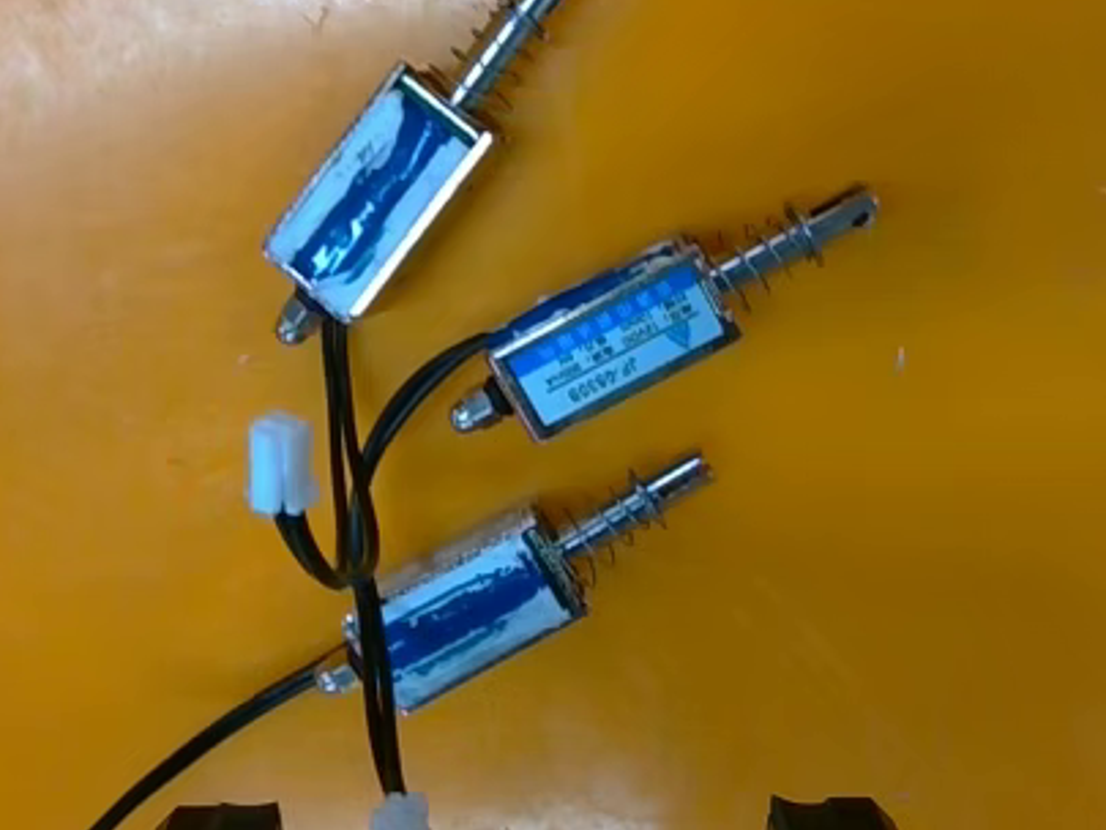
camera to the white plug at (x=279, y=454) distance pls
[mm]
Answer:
152 mm.
